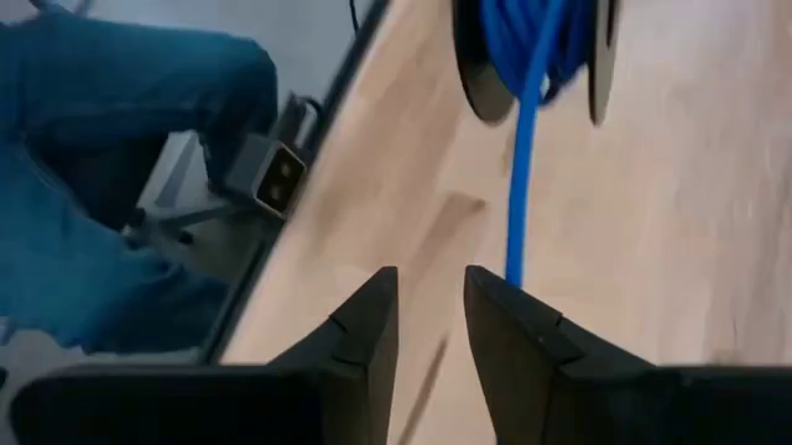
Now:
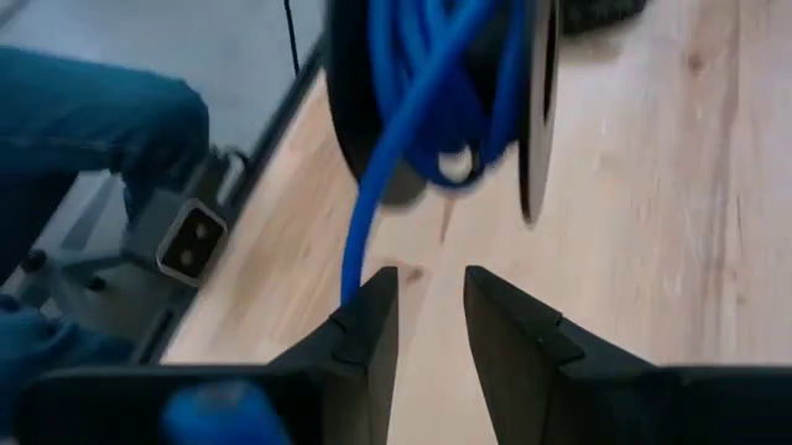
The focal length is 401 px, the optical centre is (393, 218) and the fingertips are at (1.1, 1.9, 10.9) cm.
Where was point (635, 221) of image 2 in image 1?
[706, 150]
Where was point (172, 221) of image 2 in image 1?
[263, 160]
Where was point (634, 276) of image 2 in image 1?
[700, 202]
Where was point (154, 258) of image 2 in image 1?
[250, 192]
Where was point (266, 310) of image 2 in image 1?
[346, 242]
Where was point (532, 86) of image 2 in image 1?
[599, 3]
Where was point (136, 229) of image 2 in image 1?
[233, 169]
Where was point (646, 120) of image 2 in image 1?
[729, 46]
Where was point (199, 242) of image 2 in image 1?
[285, 180]
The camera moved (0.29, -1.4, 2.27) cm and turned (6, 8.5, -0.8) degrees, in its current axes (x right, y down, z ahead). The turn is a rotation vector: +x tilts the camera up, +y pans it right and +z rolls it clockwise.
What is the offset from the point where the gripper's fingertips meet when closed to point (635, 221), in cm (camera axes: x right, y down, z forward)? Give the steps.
Match in image 1: (706, 150)
Lens distortion: small
With the camera's turn undone = (706, 150) rotated by (-6, -8.5, 0.8) degrees = (617, 201)
Parallax in y = 201 - 221 = -20 px
Pixels from centre = 201 - 218 = -17 px
Depth = (focal length * move down - pixels from centre * move ahead) / parallax = (401 * (-1.4) - (-17) * 2.27) / (-20) = (-561.4 - (-38.59)) / (-20) = -522.81 / (-20) = 26.1 cm
Right of the camera = (x - centre x) * depth / focal length = (635 - 393) * 26.1 / 401 = 15.8 cm
Down from the camera = (y - centre y) * depth / focal length = (221 - 218) * 26.1 / 401 = 0.2 cm
Offset = (right, down, depth) - fingertips = (15.8, 0.2, 26.1) - (1.1, 1.9, 10.9) = (14.7, -1.7, 15.2) cm
Between the fingers? no
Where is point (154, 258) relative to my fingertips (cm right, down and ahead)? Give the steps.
Match in image 1: (250, 192)
Lens distortion: small
With the camera's turn undone = (250, 192) rotated by (-6, -8.5, 0.8) degrees = (179, 231)
Parallax in y = 231 - 258 = -27 px
Pixels from centre = 231 - 218 = 13 px
Depth = (focal length * move down - pixels from centre * move ahead) / parallax = (401 * (-1.4) - 13 * 2.27) / (-27) = (-561.4 - 29.51) / (-27) = -590.91 / (-27) = 21.9 cm
Right of the camera = (x - centre x) * depth / focal length = (154 - 393) * 21.9 / 401 = -13.1 cm
Down from the camera = (y - centre y) * depth / focal length = (258 - 218) * 21.9 / 401 = 2.2 cm
Offset = (right, down, depth) - fingertips = (-13.1, 2.2, 21.9) - (1.1, 1.9, 10.9) = (-14.2, 0.3, 11.0) cm
Between the fingers? no
